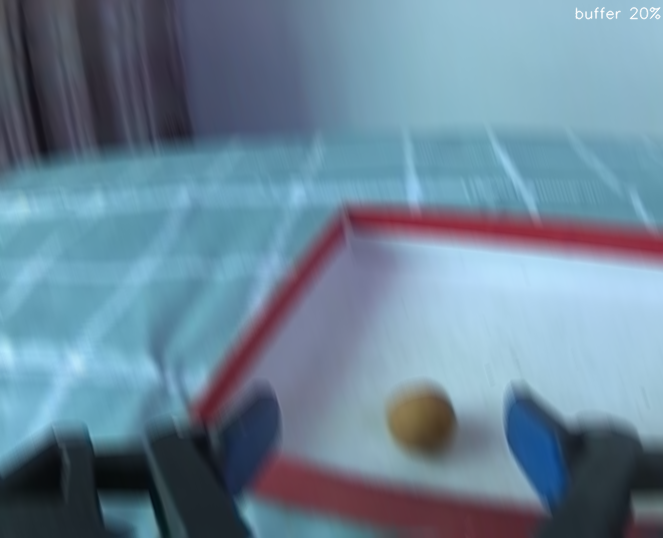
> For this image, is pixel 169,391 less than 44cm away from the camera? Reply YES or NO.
YES
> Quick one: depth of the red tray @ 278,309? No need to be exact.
25cm
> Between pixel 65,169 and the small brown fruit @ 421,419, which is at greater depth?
Pixel 65,169
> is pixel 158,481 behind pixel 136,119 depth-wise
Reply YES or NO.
NO
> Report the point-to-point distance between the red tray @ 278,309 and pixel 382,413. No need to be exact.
7cm
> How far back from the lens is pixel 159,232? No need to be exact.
40cm
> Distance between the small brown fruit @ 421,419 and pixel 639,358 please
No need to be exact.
12cm
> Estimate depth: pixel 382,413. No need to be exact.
23cm
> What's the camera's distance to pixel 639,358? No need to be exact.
23cm
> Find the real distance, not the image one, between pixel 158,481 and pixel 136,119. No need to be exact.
120cm
